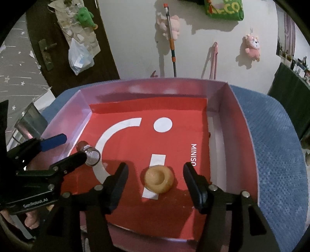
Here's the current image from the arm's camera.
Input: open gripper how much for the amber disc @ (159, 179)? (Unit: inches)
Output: 1.4
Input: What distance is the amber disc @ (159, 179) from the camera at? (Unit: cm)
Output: 13.1
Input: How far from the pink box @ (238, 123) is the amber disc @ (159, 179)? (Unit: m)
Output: 0.116
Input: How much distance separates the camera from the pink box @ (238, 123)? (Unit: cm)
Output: 11.6
